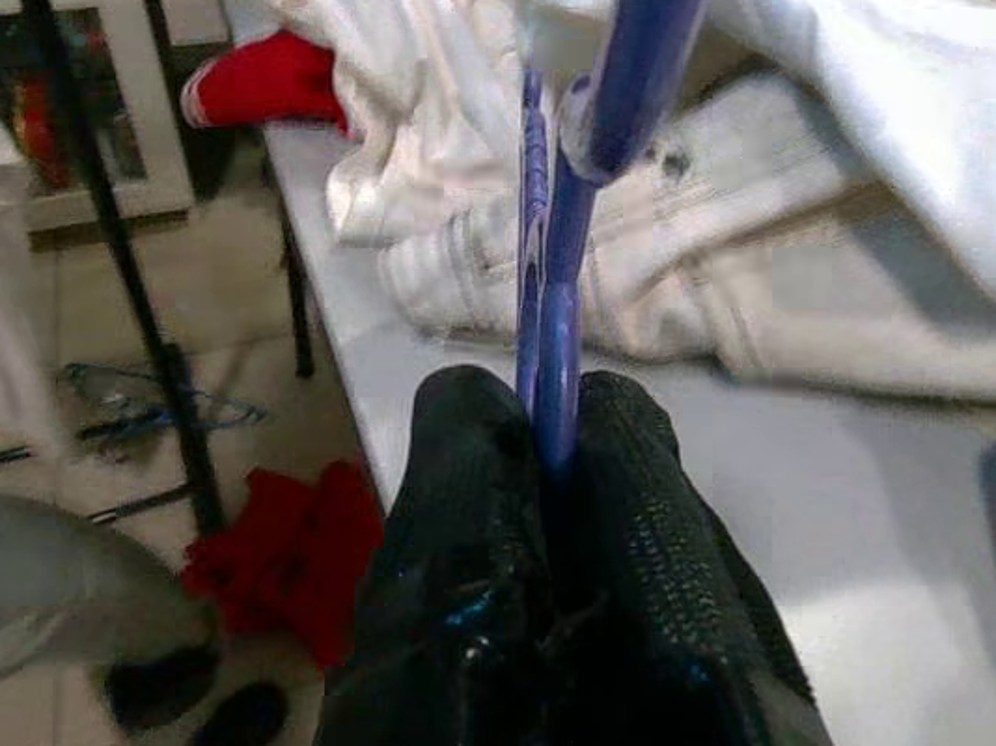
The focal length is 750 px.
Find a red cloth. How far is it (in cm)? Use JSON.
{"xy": [276, 77], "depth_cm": 37.6}
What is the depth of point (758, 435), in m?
0.274
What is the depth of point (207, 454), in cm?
106.2
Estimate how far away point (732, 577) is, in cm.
6.2
